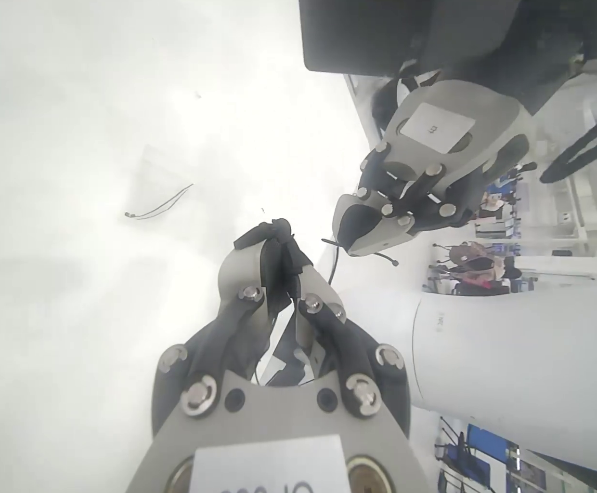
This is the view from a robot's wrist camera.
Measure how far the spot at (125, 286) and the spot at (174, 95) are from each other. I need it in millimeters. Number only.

280

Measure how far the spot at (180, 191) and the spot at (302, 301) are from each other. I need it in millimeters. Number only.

304

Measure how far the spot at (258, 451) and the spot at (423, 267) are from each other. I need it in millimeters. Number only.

4171

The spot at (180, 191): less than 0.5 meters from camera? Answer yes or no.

yes

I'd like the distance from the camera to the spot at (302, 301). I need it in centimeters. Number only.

9.2

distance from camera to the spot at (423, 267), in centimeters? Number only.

366.6

